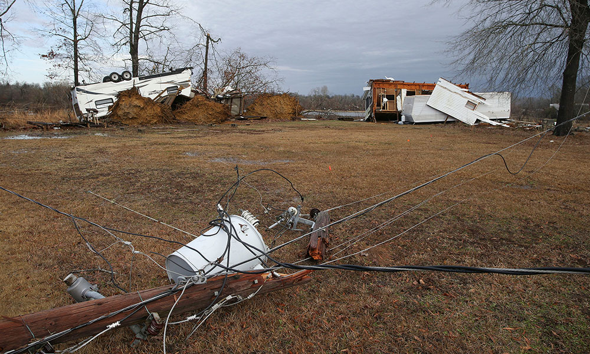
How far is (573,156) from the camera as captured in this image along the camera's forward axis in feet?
32.1

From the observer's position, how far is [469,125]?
2083cm

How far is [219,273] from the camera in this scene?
8.29ft

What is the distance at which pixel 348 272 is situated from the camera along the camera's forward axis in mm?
3365

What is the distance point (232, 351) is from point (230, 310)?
0.44 m

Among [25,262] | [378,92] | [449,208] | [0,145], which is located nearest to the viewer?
[25,262]

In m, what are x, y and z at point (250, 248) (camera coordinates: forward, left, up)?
(2.92, 0.38, -0.61)

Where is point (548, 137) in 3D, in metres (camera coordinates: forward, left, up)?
(14.34, -10.72, 1.68)

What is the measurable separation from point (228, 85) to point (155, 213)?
1120 inches

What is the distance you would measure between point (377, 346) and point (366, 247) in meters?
1.60

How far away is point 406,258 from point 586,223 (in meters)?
2.78

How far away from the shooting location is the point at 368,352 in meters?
2.31

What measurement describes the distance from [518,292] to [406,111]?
22338mm

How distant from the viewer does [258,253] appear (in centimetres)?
289

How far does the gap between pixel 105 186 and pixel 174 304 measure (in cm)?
487

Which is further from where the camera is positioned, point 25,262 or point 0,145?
point 0,145

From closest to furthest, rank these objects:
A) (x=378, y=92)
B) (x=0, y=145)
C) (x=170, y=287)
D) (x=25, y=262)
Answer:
(x=170, y=287) < (x=25, y=262) < (x=0, y=145) < (x=378, y=92)

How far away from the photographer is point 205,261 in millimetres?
2676

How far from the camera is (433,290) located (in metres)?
3.04

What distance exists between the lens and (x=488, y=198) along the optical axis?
557 centimetres

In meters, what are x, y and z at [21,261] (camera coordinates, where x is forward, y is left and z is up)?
(3.45, 2.78, -0.85)

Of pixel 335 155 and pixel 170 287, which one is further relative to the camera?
pixel 335 155

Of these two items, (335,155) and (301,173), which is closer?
(301,173)
